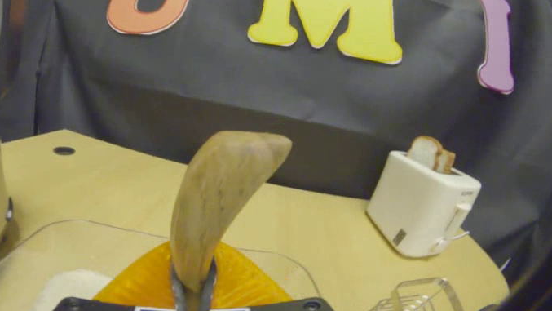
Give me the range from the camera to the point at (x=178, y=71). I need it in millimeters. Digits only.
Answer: 634
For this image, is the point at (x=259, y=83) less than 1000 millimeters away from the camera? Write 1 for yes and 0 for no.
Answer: 1
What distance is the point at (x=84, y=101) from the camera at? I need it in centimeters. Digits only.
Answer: 71.5
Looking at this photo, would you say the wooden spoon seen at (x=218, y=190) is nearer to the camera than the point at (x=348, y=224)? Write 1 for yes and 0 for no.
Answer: 1
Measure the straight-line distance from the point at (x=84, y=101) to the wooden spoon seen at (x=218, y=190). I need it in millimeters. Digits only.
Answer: 899
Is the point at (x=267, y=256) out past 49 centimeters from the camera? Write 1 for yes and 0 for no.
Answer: 0
